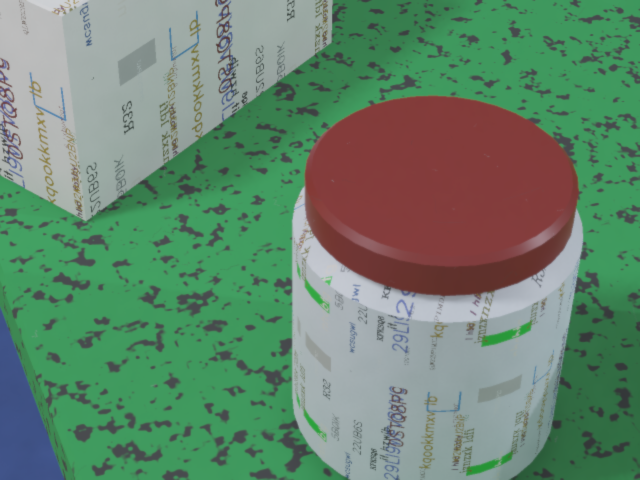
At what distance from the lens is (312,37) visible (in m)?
0.660

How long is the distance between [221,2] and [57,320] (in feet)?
0.487

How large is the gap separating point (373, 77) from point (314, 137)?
0.172 ft

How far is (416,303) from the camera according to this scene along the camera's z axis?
415mm

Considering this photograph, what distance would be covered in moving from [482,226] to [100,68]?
19.1cm

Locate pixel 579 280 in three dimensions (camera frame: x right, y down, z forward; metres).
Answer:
(0.098, 0.015, 0.554)

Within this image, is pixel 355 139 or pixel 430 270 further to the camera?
pixel 355 139

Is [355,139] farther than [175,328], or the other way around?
[175,328]

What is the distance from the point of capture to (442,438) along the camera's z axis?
17.57 inches

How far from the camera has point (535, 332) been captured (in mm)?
430

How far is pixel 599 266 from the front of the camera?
0.560 m

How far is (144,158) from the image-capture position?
23.26 inches

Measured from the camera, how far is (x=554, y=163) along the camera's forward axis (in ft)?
1.438

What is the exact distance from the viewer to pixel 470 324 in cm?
41.6

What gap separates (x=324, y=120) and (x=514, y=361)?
223 millimetres

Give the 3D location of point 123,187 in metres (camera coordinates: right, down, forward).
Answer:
(-0.079, -0.021, 0.587)

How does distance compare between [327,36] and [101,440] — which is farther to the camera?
[327,36]
